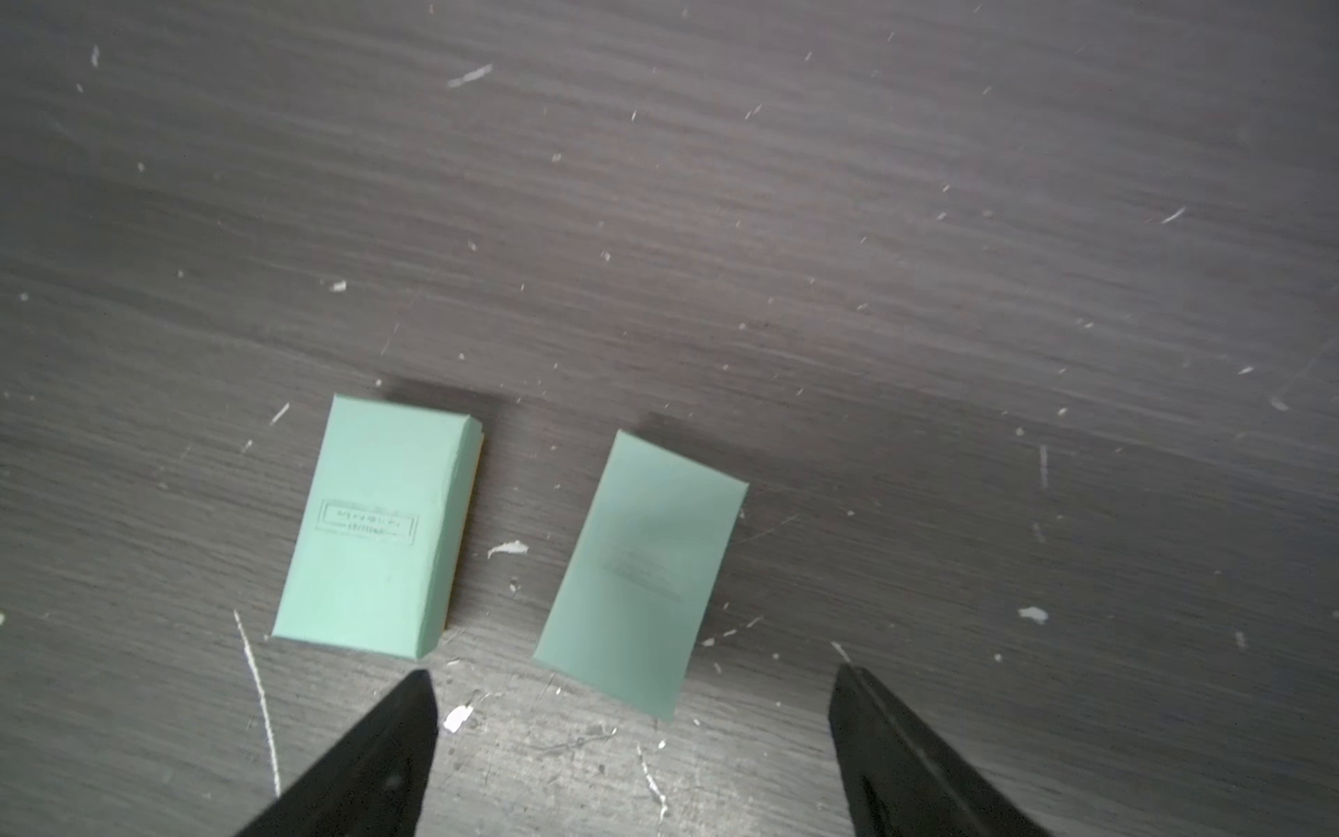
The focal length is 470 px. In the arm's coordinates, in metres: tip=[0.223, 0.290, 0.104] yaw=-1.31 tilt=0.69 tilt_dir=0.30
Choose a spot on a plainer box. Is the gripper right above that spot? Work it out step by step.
Plainer box: pixel (642, 564)
Spot straight below the gripper: (658, 632)
Offset right in the picture: about -0.005 m
Offset up in the picture: about 0.020 m
Picture right, in the arm's axes = (cos(yaw), sin(yaw)) = (cos(-1.31), sin(-1.31)) = (0.258, -0.966)
Picture up, in the arm's axes = (-sin(yaw), cos(yaw)) = (0.966, 0.258)
Move = offset right * picture right + offset up * picture up = -0.005 * (0.258, -0.966) + 0.020 * (0.966, 0.258) = (0.018, 0.010) m
Goal = tip + move = (0.223, 0.290) + (0.018, 0.010) = (0.241, 0.300) m
Length of the move = sqrt(0.018^2 + 0.010^2) = 0.021 m
Lined up (within 0.02 m)? 0.021 >= 0.02, so no
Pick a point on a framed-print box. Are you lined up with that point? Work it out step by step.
Framed-print box: pixel (376, 524)
Spot straight below the gripper: (658, 632)
Offset right in the picture: about -0.098 m
Offset up in the picture: about 0.032 m
Picture right, in the arm's axes = (cos(yaw), sin(yaw)) = (cos(-1.31), sin(-1.31)) = (0.258, -0.966)
Picture up, in the arm's axes = (-sin(yaw), cos(yaw)) = (0.966, 0.258)
Move = offset right * picture right + offset up * picture up = -0.098 * (0.258, -0.966) + 0.032 * (0.966, 0.258) = (0.006, 0.103) m
Goal = tip + move = (0.223, 0.290) + (0.006, 0.103) = (0.229, 0.393) m
Length of the move = sqrt(0.006^2 + 0.103^2) = 0.103 m
Lined up (within 0.02 m)? 0.103 >= 0.02, so no
